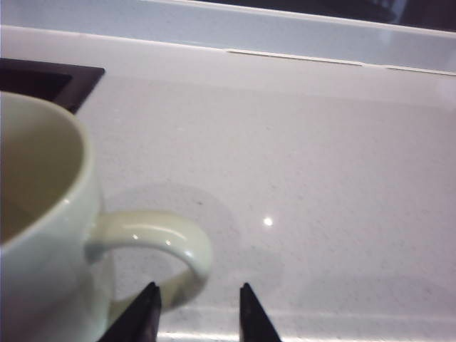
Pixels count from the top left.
[INFO] the mug at [43, 235] offset from fingertips: 4 cm to the left, then 3 cm up, then 0 cm back
